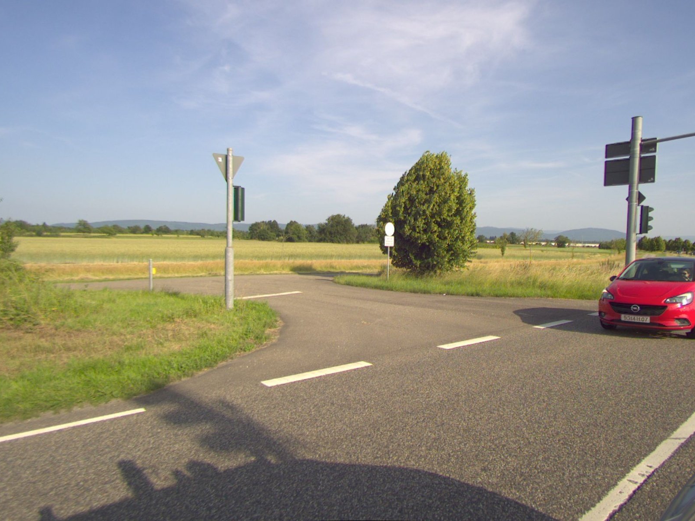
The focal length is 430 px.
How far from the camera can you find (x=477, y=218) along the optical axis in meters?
23.0

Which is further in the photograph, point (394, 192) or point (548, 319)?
point (394, 192)

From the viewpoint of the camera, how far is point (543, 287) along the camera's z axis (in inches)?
646

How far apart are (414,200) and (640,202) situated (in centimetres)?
1028

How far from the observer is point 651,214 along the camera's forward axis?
17413 millimetres

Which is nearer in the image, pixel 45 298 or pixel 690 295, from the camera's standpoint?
pixel 690 295

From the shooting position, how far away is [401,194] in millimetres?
22925

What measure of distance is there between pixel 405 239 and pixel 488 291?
853 centimetres

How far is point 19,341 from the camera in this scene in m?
7.45

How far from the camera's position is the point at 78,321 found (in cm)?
904

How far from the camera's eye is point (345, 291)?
16.6 metres

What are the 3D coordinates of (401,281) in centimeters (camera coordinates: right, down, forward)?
(240, 89, 1901)

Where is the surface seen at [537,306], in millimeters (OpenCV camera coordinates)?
(5512, 1279, 12302)

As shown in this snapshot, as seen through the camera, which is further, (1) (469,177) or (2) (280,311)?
(1) (469,177)

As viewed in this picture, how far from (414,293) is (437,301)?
2.65 meters

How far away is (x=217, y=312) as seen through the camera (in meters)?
10.8

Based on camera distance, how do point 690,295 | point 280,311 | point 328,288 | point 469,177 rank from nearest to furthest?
point 690,295 < point 280,311 < point 328,288 < point 469,177

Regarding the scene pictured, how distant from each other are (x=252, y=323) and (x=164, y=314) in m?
2.17

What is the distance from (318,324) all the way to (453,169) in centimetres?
1698

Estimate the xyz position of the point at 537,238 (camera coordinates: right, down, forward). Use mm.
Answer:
(23440, -2659, 52020)

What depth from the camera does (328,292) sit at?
16159 mm

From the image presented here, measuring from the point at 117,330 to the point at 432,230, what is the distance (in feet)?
55.6

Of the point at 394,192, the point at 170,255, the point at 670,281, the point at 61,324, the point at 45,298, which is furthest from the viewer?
the point at 170,255
